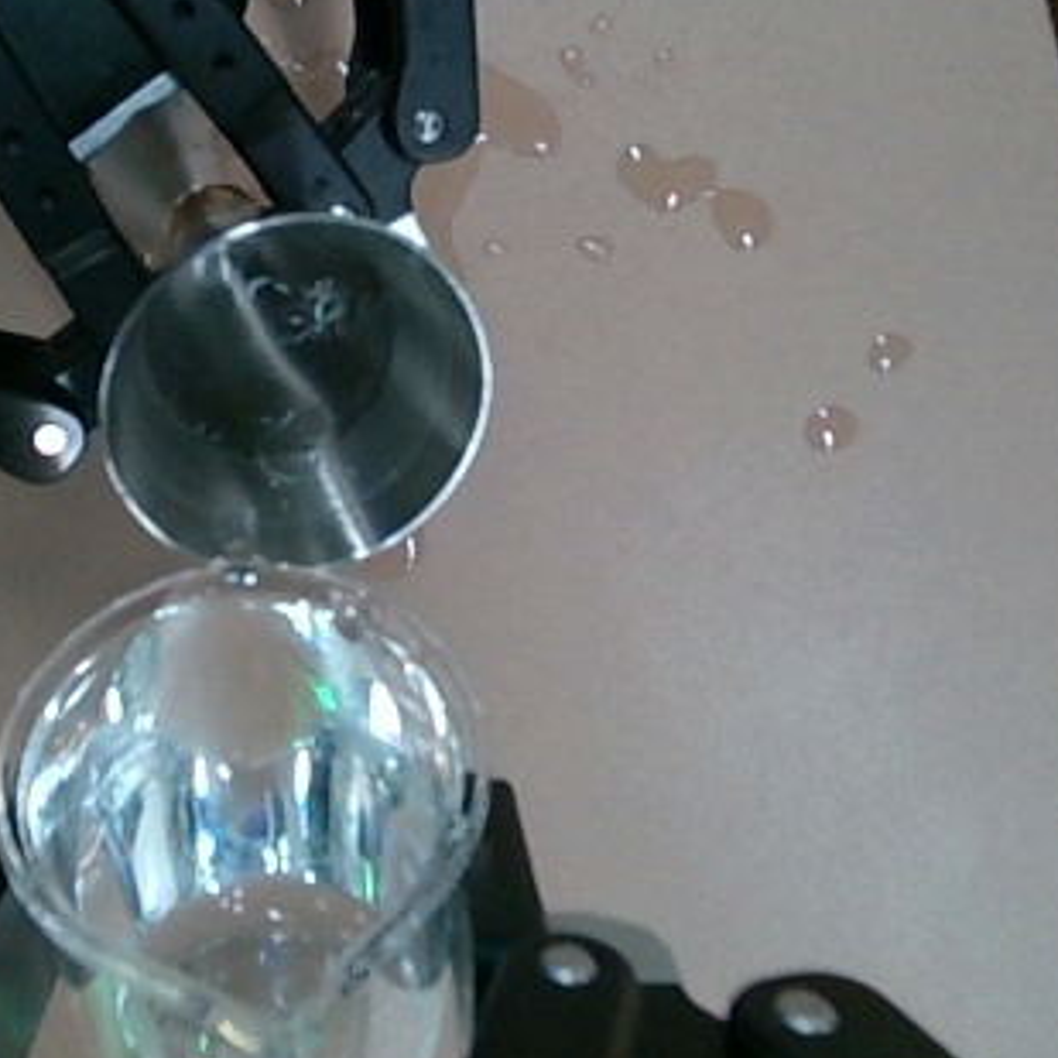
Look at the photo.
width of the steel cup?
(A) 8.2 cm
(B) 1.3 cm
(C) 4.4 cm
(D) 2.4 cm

C

